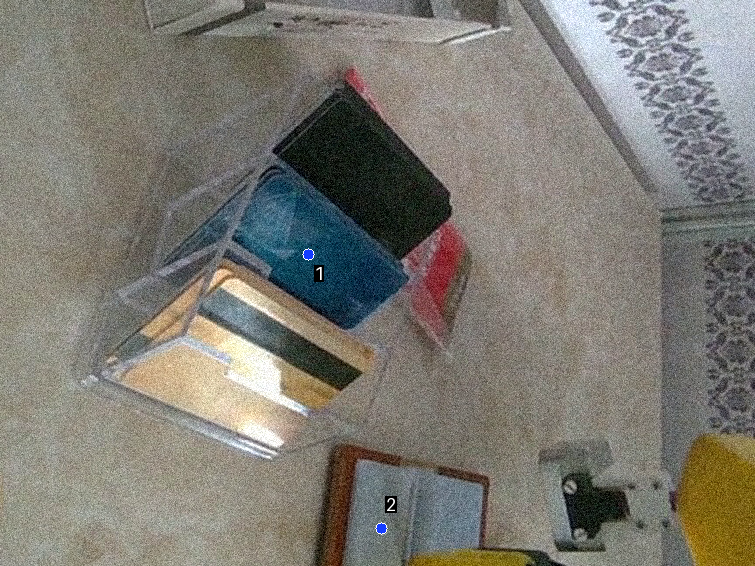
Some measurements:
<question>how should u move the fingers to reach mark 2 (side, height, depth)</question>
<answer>Roughly 2.3 cm right, 21.6 cm down and 16.7 cm forward.</answer>
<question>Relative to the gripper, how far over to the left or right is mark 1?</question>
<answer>Maybe 1.0 cm left.</answer>
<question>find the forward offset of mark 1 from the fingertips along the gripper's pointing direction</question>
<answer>15.4 cm ahead.</answer>
